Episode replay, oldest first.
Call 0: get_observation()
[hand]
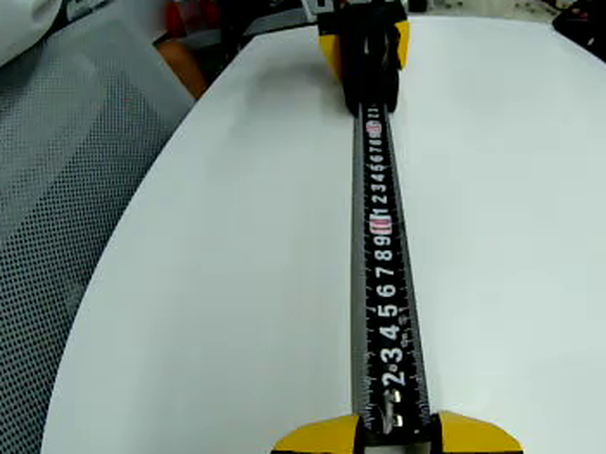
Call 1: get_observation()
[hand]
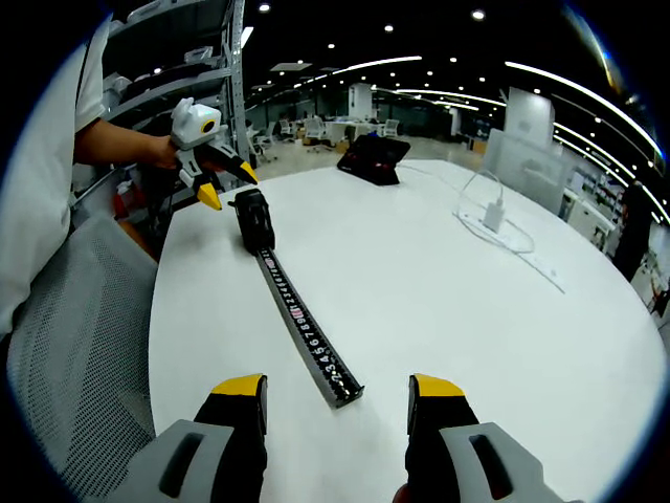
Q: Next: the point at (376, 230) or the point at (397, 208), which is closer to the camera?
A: the point at (376, 230)
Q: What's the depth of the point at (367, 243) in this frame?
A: 33.3 centimeters
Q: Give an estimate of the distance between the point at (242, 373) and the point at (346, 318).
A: 11.9 centimeters
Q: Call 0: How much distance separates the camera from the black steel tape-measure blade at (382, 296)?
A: 15.1 centimeters
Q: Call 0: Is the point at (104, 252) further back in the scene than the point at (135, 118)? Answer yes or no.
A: no
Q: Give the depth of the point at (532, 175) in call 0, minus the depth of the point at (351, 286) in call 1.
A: -6.2 centimeters
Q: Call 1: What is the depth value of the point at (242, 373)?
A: 17.4 centimeters
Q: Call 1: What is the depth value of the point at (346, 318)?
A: 22.7 centimeters
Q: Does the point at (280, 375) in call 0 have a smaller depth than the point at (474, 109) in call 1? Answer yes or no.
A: yes
